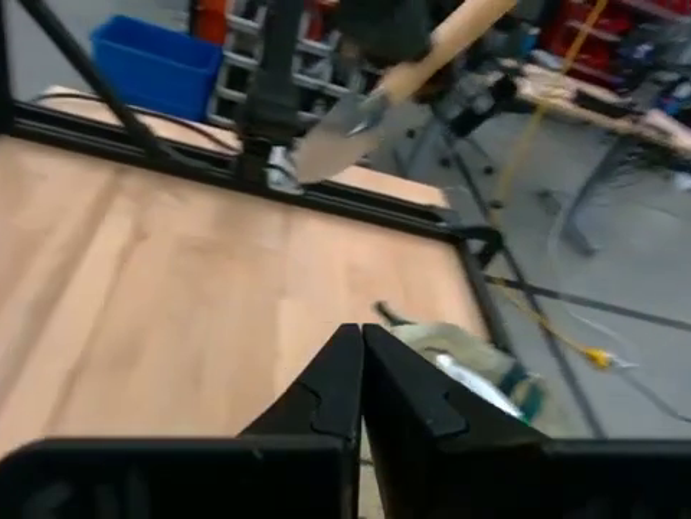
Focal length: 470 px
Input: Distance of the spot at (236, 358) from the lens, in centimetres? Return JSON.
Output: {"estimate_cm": 49.3}
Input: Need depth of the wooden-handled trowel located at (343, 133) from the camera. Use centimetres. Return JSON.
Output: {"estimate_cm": 27.6}
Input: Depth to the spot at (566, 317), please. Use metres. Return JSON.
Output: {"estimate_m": 2.398}
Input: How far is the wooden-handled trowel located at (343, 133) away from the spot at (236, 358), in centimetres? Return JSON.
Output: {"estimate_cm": 30.6}
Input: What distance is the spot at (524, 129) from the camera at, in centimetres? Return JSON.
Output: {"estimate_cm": 441.1}
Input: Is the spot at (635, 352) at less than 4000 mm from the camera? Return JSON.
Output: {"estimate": true}
